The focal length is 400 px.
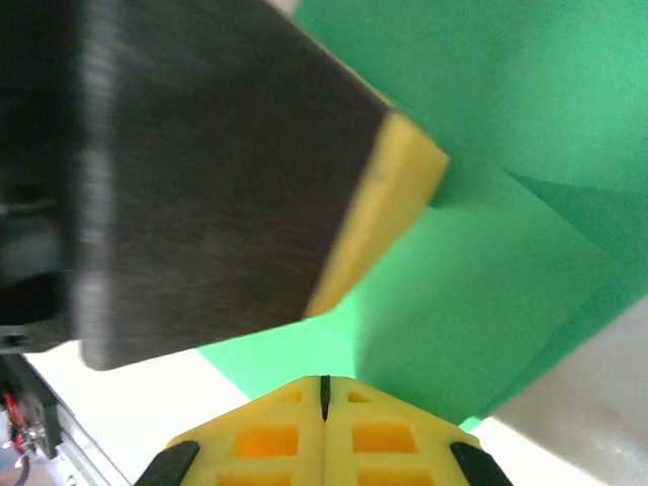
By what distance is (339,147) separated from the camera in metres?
0.047

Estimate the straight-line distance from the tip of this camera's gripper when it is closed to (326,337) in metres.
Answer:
0.026

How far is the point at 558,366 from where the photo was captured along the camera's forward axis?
8.2cm

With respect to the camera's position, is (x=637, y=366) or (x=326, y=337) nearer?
(x=637, y=366)

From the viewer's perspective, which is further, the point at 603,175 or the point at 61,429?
the point at 61,429

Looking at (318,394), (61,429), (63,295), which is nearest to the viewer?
(63,295)

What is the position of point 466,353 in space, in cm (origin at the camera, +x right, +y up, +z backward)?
(3.3, -2.5, -9.3)

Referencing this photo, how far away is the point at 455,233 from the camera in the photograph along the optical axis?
3.45 inches

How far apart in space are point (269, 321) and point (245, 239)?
17 mm

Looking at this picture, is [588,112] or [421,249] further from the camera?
[421,249]

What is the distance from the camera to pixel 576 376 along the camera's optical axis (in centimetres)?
8.0

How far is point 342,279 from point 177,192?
0.028 meters

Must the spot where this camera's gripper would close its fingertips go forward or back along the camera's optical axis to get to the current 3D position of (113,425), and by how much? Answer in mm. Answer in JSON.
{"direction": "forward", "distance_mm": 153}

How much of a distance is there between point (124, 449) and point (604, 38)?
29.8 cm

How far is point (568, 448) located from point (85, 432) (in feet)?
1.031

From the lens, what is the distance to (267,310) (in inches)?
2.40

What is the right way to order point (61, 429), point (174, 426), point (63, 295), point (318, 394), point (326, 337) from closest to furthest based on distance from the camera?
point (63, 295), point (318, 394), point (326, 337), point (174, 426), point (61, 429)

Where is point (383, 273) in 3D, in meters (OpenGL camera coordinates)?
(0.015, -0.007, -0.101)

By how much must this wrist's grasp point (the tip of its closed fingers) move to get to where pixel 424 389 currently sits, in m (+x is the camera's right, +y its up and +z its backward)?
(0.025, -0.001, -0.009)

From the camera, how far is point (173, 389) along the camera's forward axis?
186 millimetres

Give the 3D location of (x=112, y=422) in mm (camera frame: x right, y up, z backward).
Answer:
(-132, -109, -246)

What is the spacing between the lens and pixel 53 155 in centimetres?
4.4

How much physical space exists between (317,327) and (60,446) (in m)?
0.340

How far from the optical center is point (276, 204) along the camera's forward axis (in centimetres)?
5.0

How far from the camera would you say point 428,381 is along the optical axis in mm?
101

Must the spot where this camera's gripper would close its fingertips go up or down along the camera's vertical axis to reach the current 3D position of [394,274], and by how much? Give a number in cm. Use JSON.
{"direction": "up", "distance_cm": 2.8}
